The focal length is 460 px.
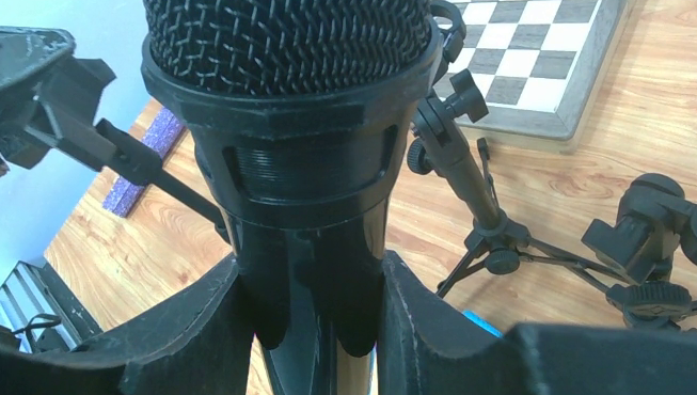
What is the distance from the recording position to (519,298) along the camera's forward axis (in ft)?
1.16

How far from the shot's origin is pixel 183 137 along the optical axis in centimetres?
68.3

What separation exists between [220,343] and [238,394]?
0.03 meters

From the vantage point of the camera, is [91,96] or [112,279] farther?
[112,279]

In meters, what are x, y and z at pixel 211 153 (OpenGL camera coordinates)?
(-0.022, 0.007, -0.073)

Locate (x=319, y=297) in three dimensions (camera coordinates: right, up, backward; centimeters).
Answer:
(-0.6, -2.1, -9.8)

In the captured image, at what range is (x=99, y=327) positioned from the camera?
0.58 meters

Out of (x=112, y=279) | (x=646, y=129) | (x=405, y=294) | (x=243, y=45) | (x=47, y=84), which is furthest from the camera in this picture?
(x=112, y=279)

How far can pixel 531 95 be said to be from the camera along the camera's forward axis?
15.75 inches

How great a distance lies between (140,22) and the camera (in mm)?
775

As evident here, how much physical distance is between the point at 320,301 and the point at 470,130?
1.166 ft

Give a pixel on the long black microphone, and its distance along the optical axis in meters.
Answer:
(291,79), 0.063 meters

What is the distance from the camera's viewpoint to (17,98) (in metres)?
0.22

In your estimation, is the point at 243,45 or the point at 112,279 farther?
the point at 112,279

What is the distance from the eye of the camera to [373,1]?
0.211 ft

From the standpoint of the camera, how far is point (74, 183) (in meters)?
0.77

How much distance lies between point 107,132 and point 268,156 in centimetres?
21.5

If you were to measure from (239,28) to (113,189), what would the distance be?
0.67 metres
